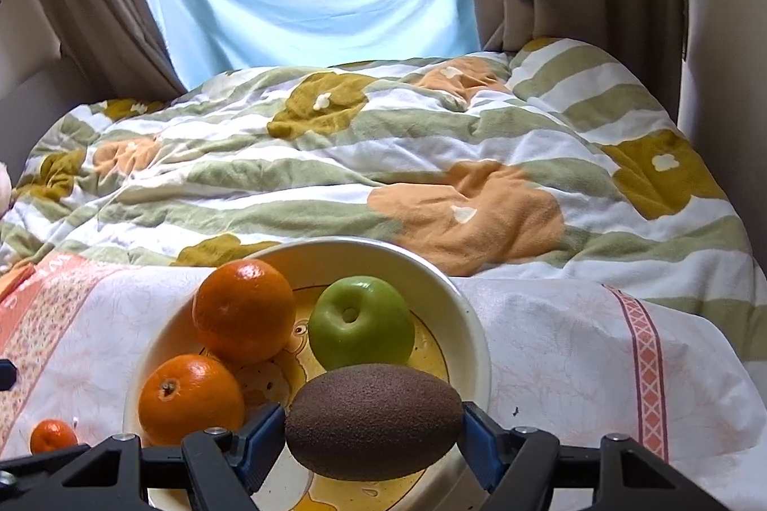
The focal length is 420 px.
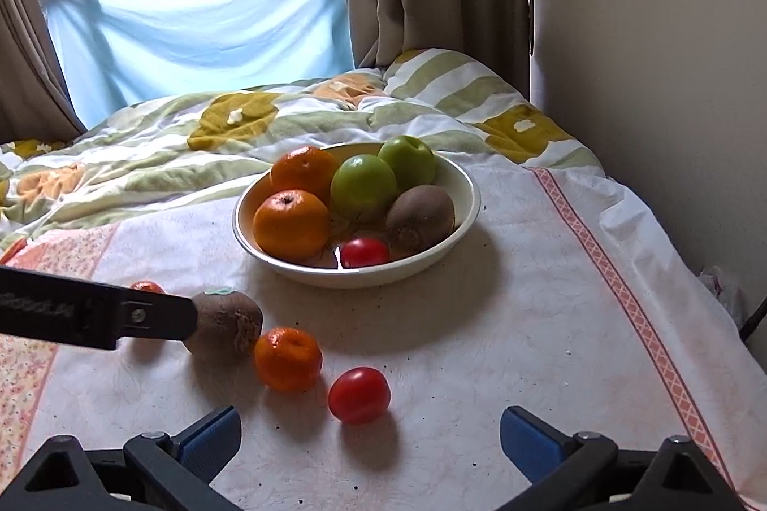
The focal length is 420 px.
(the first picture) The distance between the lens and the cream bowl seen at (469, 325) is 20.5 centimeters.
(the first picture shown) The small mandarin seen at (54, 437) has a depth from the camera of 21.7 centimeters.
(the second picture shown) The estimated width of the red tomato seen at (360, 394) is 3.5 centimeters.
